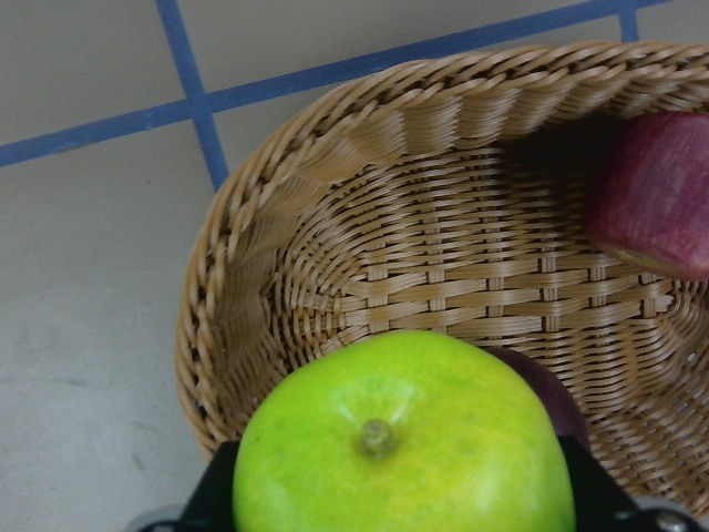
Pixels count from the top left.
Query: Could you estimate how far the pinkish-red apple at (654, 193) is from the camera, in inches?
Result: The pinkish-red apple at (654, 193) sits about 9 in away.
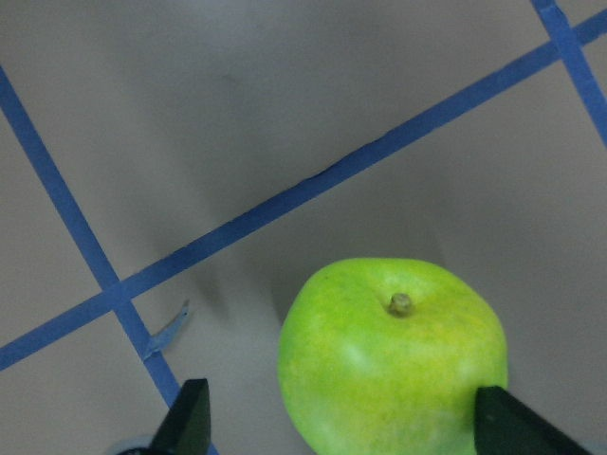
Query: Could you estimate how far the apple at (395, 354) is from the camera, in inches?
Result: The apple at (395, 354) sits about 6 in away.
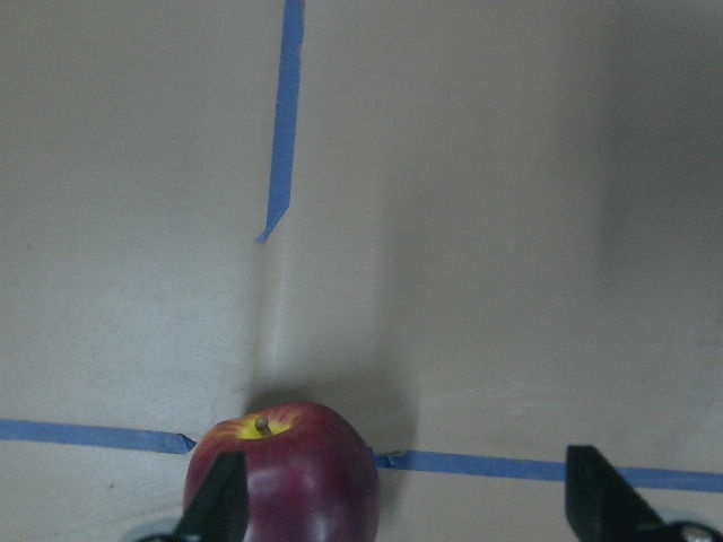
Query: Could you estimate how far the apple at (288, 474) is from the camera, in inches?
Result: The apple at (288, 474) sits about 8 in away.
